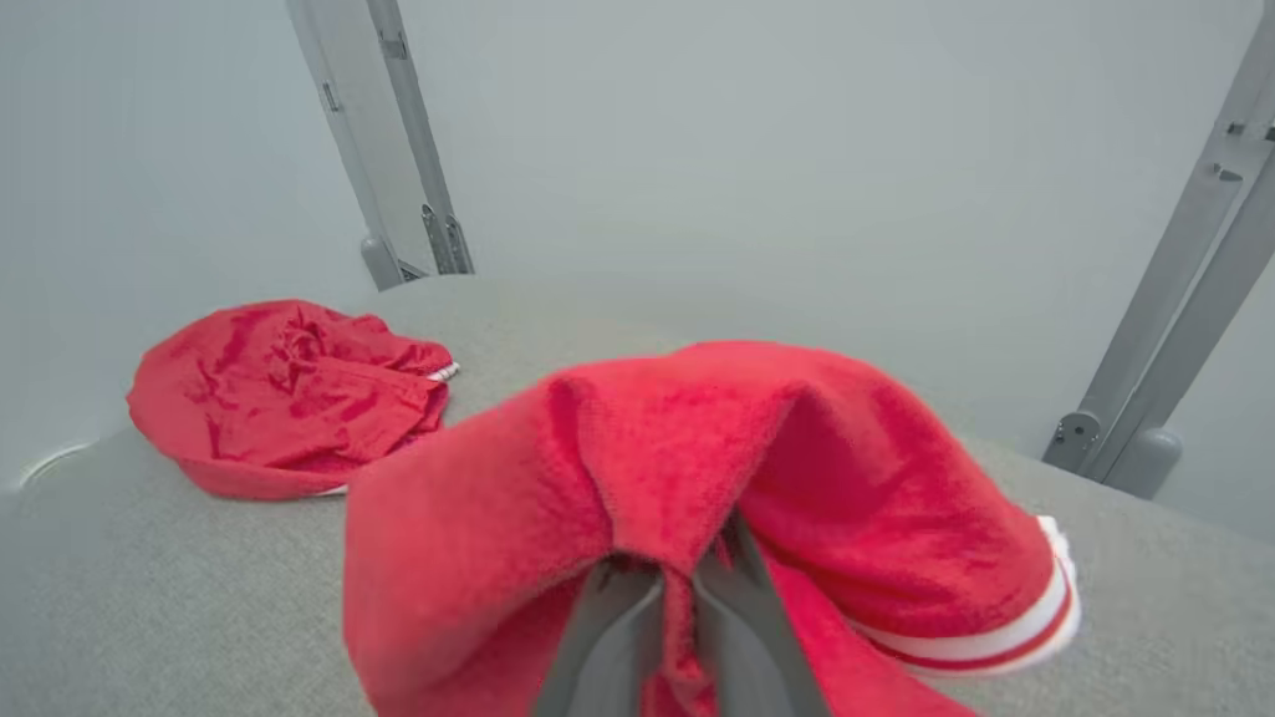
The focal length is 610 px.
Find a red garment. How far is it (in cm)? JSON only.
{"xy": [284, 393], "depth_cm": 44.3}
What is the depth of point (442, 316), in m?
0.54
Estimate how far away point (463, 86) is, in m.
0.86
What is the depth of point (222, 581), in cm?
32.9
